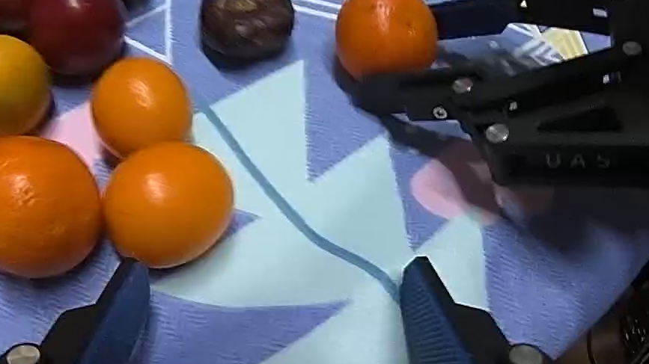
<question>Panning which way, left or right, would bring the smaller orange at x=138, y=102 through the centre of the view before it exits?
(A) right
(B) left</question>
<answer>(B)</answer>
<question>After spinning the image a half circle, would the smaller orange at x=138, y=102 lie left or right of centre?
(A) left
(B) right</question>
<answer>(B)</answer>
